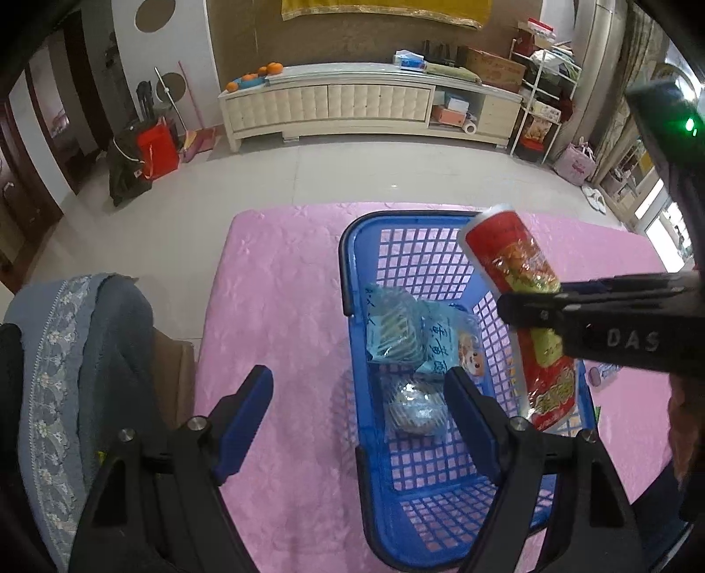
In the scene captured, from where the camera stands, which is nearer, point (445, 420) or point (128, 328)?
point (445, 420)

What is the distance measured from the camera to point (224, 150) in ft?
4.152

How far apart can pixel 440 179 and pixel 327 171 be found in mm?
527

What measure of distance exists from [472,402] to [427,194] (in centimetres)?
113.3

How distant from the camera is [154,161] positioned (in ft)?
3.567

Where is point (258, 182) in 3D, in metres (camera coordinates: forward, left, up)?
(1.103, 0.449, 0.521)

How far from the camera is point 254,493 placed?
0.645 ft

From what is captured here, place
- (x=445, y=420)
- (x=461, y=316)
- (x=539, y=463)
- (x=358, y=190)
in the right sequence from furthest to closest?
(x=358, y=190) > (x=461, y=316) > (x=445, y=420) > (x=539, y=463)

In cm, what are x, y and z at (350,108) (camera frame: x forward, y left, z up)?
(114.0, 3.3, 95.5)

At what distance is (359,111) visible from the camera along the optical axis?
115.8 cm

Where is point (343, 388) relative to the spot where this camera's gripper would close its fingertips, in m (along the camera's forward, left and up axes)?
(0.128, 0.013, -0.057)

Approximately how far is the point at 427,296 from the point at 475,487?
0.215 metres

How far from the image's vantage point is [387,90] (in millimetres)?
1055

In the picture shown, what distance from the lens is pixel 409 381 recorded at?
25.2 cm

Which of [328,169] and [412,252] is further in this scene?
[328,169]

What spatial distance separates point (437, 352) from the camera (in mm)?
239

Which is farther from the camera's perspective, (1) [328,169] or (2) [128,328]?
(1) [328,169]

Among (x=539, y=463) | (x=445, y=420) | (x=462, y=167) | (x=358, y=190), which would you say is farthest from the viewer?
(x=462, y=167)

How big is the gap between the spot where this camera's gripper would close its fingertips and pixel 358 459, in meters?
0.056

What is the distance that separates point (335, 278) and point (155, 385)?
465 mm

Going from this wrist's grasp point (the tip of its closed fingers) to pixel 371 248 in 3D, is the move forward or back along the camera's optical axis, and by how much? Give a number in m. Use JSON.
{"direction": "forward", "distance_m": 0.101}

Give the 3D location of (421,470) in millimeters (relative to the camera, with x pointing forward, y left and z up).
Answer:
(221, -63, -170)

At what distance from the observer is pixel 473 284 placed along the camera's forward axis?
10.99 inches

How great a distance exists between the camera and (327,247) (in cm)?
35.0

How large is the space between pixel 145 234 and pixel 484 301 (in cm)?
136.0

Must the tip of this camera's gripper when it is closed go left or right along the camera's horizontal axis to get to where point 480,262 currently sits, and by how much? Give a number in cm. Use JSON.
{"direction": "right", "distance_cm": 7.7}

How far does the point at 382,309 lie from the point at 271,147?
138.9 cm
